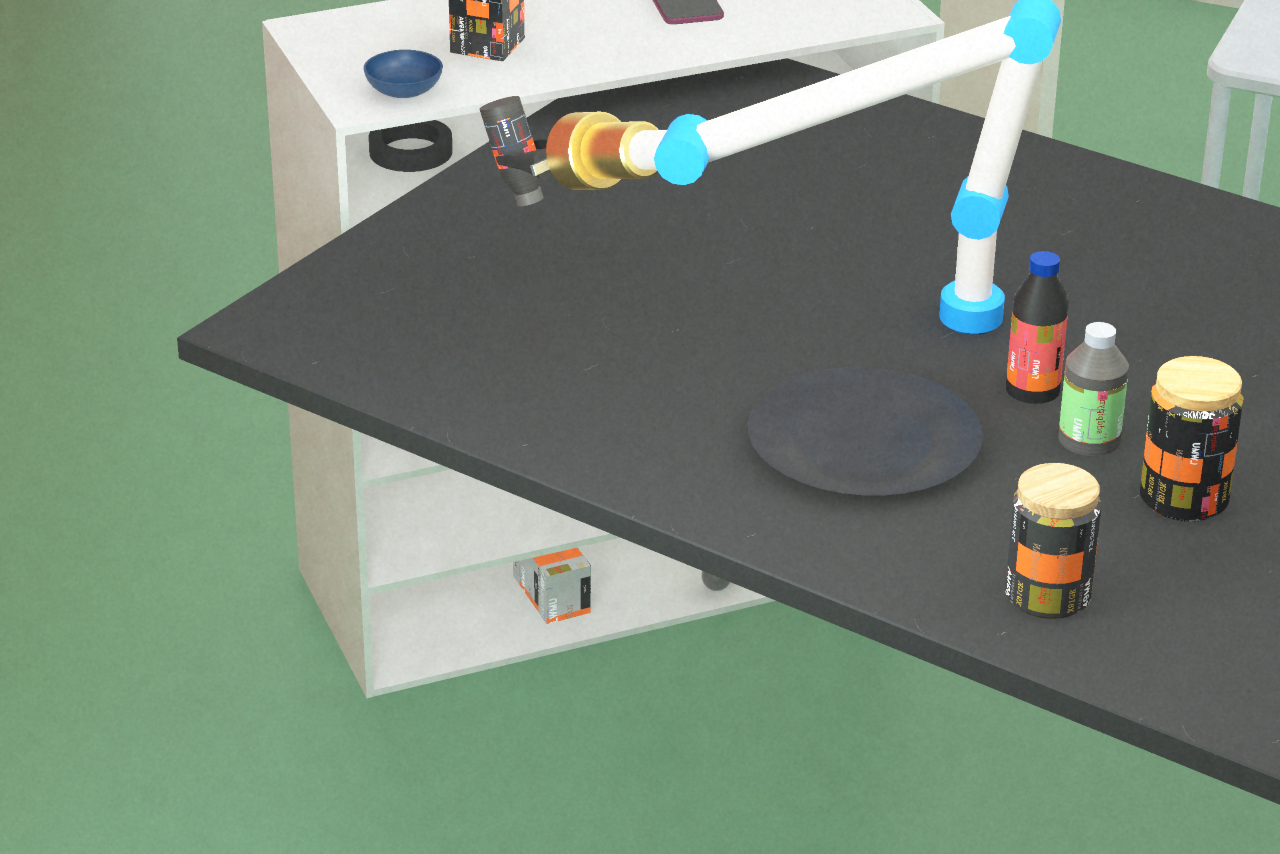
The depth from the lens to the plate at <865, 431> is 3.04 m.
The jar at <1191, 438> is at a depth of 2.86 m.
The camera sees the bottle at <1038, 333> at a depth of 3.05 m.
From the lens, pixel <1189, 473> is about 2.88 m away.
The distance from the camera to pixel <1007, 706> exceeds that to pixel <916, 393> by 0.88 m.
